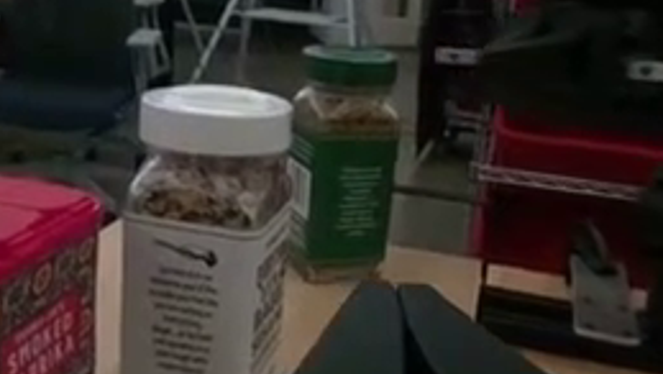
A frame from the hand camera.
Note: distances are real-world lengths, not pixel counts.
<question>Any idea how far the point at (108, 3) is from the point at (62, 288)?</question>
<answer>Approximately 316.8 centimetres</answer>
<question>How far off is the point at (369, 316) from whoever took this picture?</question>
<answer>Approximately 9.4 centimetres</answer>
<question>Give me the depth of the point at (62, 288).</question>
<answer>Approximately 21.1 centimetres</answer>
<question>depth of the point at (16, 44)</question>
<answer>Approximately 322.6 centimetres</answer>
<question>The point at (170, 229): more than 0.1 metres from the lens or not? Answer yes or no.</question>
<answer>Yes</answer>
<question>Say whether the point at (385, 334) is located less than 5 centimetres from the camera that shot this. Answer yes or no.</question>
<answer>No</answer>
